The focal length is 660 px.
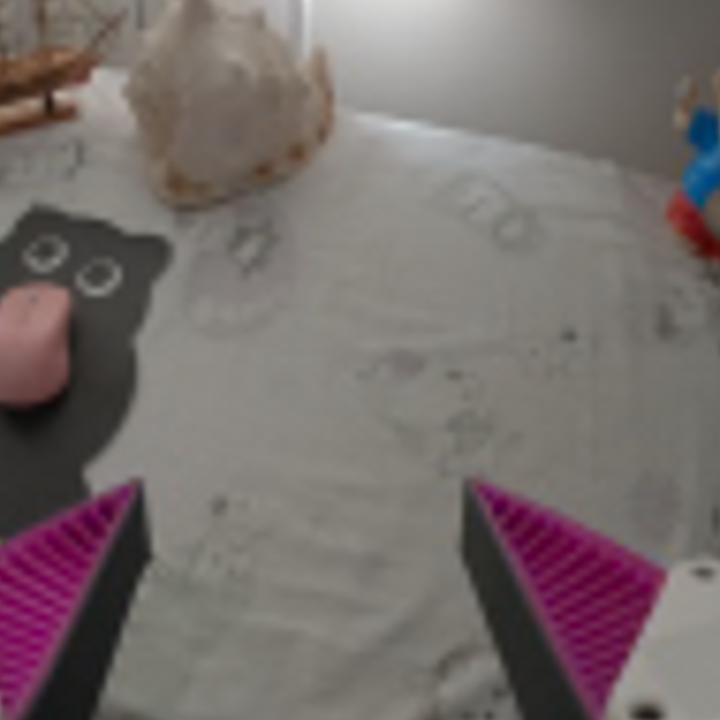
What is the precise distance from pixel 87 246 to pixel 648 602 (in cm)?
52.5

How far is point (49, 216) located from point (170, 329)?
6.74 inches

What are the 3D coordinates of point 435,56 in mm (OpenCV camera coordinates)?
(114, -424, 866)

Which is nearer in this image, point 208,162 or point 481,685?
point 481,685

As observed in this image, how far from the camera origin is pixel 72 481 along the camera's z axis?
41.5 cm

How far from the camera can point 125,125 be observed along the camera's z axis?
618mm

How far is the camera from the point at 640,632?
93 mm

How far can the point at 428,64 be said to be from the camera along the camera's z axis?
2.885 ft

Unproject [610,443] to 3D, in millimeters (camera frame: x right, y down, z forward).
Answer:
(191, 69, 483)

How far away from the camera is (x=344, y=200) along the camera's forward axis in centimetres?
59.2

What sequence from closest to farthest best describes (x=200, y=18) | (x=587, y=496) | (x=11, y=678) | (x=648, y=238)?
(x=11, y=678) < (x=587, y=496) < (x=200, y=18) < (x=648, y=238)

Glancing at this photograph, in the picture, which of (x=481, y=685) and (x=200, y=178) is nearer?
(x=481, y=685)

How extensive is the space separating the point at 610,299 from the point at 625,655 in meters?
0.515

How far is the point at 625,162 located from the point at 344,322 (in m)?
0.644

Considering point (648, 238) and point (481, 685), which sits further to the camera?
point (648, 238)

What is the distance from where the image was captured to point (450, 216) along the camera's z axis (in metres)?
0.597

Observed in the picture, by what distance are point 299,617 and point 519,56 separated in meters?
0.772

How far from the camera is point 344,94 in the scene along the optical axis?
955 millimetres

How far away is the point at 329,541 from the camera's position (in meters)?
0.422

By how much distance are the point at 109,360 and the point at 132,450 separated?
0.078m

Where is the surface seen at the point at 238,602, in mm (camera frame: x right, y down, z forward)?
(-72, 154, 392)

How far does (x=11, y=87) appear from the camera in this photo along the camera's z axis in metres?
0.542

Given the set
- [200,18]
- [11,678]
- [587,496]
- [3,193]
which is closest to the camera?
[11,678]
